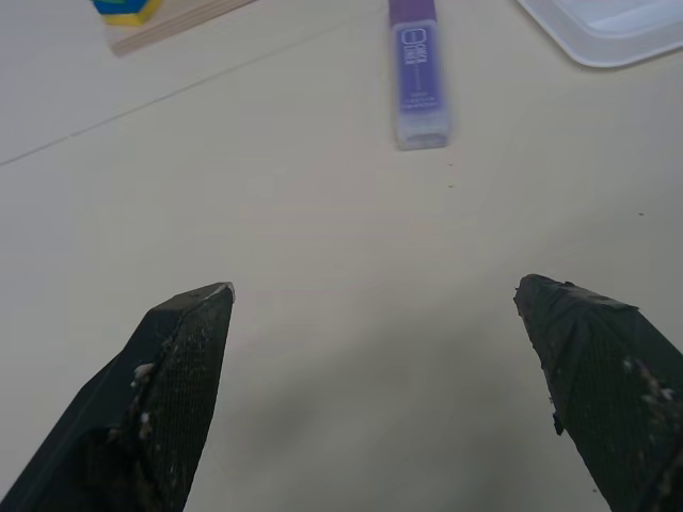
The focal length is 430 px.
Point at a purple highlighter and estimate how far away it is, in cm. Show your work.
Location: (423, 116)
Edge pixels: (396, 75), (442, 72)
Size in pixels = √((442 - 396)² + (75 - 72)²) = 46 px
Real size ≈ 2.3 cm
Distance from the camera = focal length × real size / size in pixels = 430 × 2.3 / 46 = 21.5 cm
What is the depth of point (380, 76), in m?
0.26
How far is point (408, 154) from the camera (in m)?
0.22
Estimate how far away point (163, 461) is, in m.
0.06
